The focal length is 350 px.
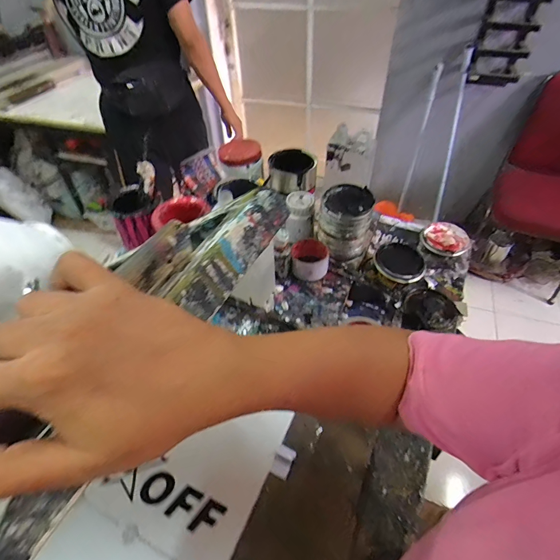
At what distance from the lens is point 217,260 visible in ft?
0.912

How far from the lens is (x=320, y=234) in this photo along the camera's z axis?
754 millimetres

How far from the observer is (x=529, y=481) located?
0.781 ft

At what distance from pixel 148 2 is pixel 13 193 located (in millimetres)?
1675

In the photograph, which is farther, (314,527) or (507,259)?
(507,259)

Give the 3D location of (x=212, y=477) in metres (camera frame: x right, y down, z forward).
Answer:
(-0.103, 0.304, 0.545)

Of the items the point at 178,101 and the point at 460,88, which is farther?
the point at 460,88

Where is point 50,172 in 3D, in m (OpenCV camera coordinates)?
(-1.422, -0.664, 2.195)

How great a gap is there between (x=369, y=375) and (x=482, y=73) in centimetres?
165.8

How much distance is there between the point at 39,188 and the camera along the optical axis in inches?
88.10

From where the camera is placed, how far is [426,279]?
763 millimetres

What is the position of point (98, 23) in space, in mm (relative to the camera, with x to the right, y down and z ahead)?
(-554, -783, 1082)

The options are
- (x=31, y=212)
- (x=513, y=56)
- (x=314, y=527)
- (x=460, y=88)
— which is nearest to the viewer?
(x=314, y=527)

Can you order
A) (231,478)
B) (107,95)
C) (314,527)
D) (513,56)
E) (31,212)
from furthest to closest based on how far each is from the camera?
(31,212) → (513,56) → (107,95) → (231,478) → (314,527)

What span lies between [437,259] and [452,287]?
80 mm

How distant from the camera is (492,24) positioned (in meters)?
1.342

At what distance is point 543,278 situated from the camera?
6.517 feet

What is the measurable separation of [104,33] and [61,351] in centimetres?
130.2

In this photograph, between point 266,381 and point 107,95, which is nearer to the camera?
point 266,381

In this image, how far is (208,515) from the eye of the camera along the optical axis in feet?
1.568

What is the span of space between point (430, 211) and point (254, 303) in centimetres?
172.3

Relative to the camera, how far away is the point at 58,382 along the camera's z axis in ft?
0.544

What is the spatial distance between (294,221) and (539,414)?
1.938ft
